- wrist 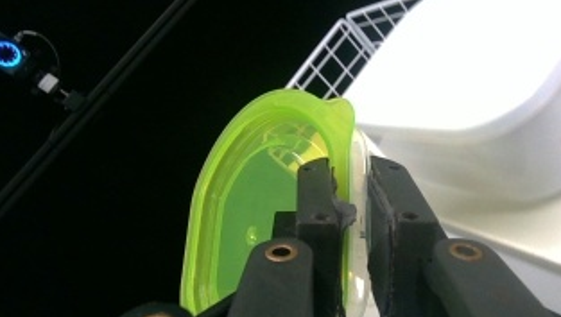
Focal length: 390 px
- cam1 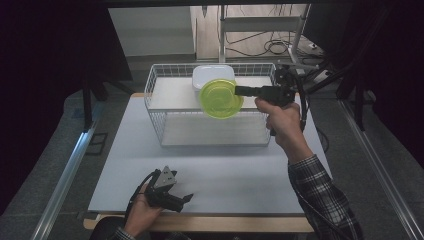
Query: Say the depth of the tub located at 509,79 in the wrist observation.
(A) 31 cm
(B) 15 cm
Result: B
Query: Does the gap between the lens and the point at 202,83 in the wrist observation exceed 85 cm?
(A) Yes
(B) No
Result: A
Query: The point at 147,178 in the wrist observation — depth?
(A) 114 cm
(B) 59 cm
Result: A
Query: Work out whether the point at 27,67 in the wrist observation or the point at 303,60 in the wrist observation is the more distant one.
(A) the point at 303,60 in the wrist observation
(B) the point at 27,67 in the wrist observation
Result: A
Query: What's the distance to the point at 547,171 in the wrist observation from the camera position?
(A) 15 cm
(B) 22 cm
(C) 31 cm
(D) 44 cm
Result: A
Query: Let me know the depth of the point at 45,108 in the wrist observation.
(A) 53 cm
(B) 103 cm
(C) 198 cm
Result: B
